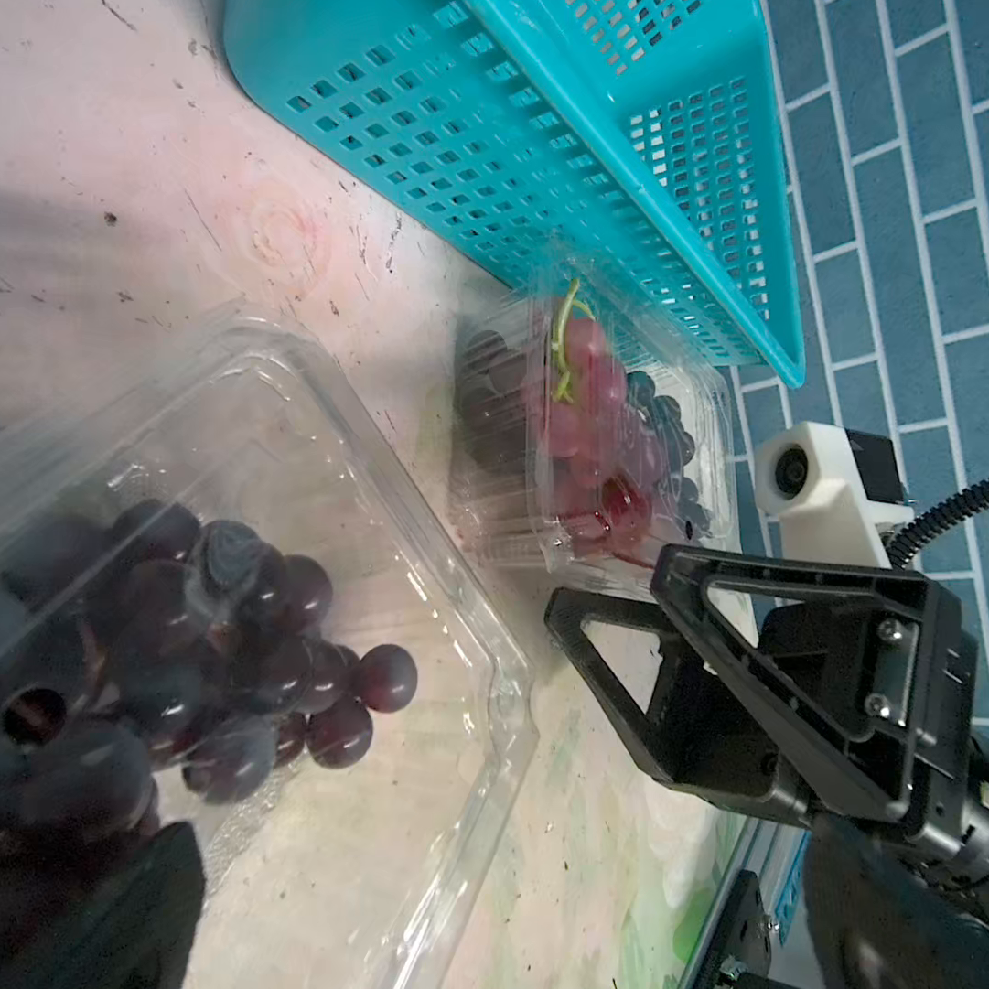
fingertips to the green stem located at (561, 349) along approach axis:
167 millimetres.
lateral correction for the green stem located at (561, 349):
Right.
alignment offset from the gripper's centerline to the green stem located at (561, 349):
Right 22 millimetres; up 22 millimetres.
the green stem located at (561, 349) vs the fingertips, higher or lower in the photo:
Higher.
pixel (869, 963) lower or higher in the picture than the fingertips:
Lower.
